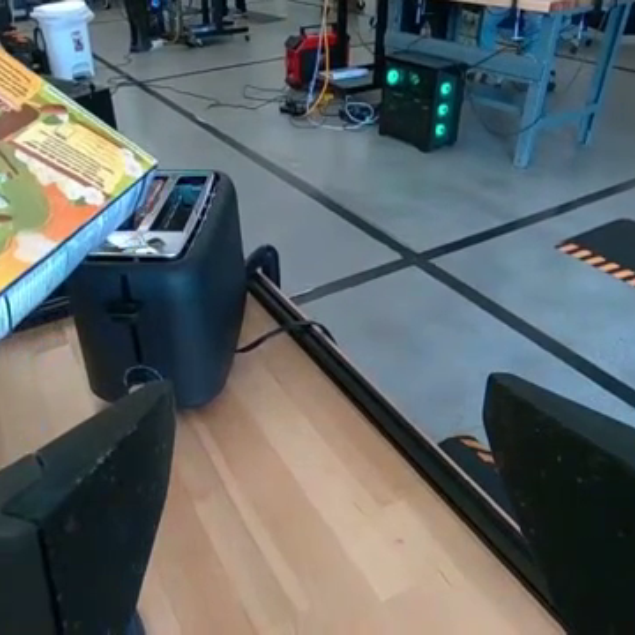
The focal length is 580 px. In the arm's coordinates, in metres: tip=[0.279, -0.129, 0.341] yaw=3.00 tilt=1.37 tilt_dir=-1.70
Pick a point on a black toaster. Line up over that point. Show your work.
Black toaster: at (164, 291)
Where the gripper would land: below the image
Gap right in the image ≈ -0.108 m
Gap up in the image ≈ 0.363 m
Image right, in the arm's axes = (cos(yaw), sin(yaw)) = (cos(3.00), sin(3.00)) = (-0.990, 0.141)
Image up, in the arm's axes = (-sin(yaw), cos(yaw)) = (-0.141, -0.990)
Move = gap right · image right + gap up · image up = -0.108 · (-0.990, 0.141) + 0.363 · (-0.141, -0.990) = (0.056, -0.375) m
Target = tip + move = (0.279, -0.129) + (0.056, -0.375) = (0.335, -0.504) m
Length of the move = √(0.056² + (-0.375)²) = 0.379 m
Lined up before the move (within 0.02 m)? 0.379 ≥ 0.02, so no
